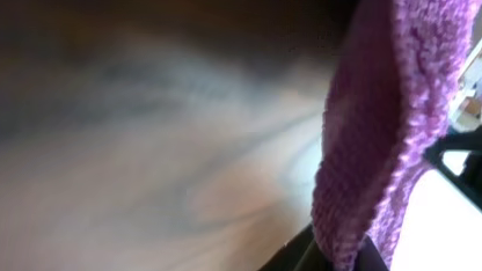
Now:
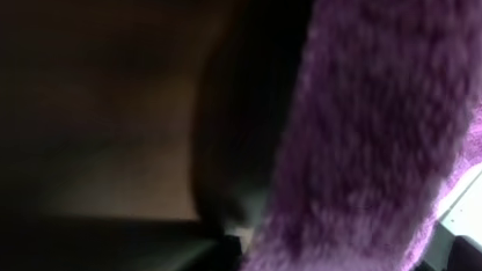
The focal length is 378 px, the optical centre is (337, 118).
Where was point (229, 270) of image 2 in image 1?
on the gripper
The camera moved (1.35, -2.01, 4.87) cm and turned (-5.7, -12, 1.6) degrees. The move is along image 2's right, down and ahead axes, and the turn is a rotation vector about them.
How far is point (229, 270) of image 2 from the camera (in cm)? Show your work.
Same point in image 1: it moves with the camera, so can't triangulate
Depth by eye ≈ 8.0 cm
